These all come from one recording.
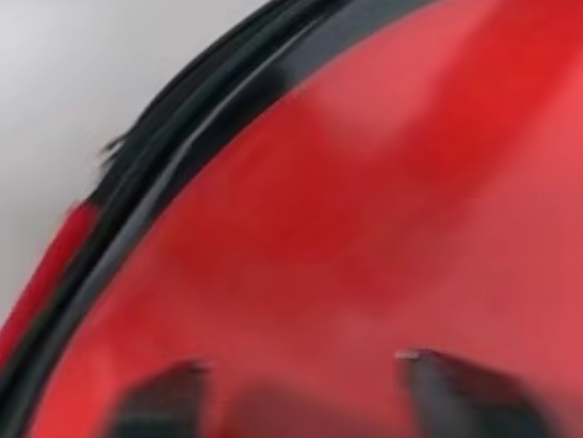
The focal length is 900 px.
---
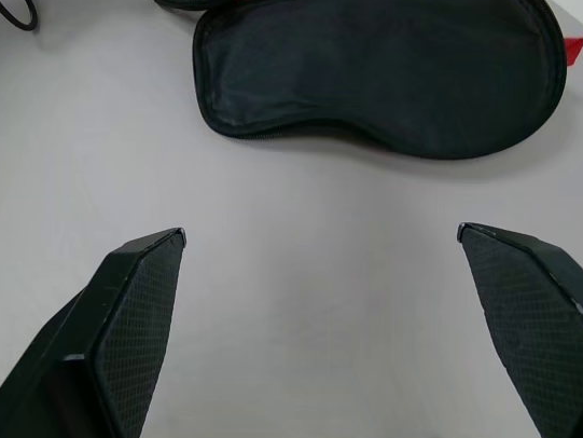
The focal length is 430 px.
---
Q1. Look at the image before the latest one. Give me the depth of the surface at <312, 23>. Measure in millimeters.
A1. 132 mm

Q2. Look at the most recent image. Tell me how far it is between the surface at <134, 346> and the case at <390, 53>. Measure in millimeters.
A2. 288 mm

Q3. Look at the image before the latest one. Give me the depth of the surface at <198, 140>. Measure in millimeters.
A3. 121 mm

